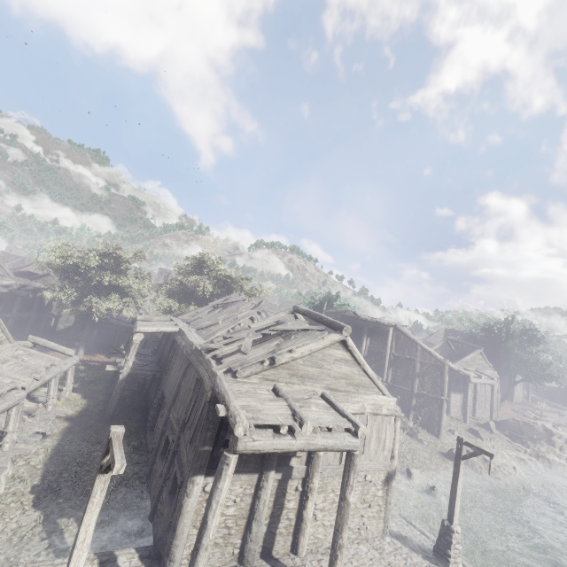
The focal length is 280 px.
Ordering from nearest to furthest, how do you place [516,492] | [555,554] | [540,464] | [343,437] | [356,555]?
[343,437], [356,555], [555,554], [516,492], [540,464]

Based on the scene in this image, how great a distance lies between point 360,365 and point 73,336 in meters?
32.6

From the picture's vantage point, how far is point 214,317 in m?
19.7

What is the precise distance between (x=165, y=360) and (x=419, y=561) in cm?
1608

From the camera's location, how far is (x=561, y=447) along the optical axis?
88.8 feet

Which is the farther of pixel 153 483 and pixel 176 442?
pixel 153 483

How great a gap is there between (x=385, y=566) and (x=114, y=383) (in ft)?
56.5

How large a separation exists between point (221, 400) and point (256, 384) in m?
1.85

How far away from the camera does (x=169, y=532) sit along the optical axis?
29.3 ft

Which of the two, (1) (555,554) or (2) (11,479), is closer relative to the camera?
(2) (11,479)

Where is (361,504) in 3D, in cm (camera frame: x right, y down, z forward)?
(341, 971, 1245)

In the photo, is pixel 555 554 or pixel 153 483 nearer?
pixel 153 483

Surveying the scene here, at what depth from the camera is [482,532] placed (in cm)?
1548

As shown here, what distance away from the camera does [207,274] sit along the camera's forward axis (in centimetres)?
2897

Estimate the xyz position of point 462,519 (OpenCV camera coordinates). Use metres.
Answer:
(10.26, 13.51, 16.22)

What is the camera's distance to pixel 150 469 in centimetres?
1262

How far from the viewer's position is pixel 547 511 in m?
19.2

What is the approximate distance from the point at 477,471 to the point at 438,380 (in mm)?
7124

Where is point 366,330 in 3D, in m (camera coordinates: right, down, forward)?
(8.19, 4.69, 28.03)

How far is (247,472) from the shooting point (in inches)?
387

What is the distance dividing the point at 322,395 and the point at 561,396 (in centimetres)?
7260

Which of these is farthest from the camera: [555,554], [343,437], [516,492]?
[516,492]

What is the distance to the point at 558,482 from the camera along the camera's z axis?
2342 cm
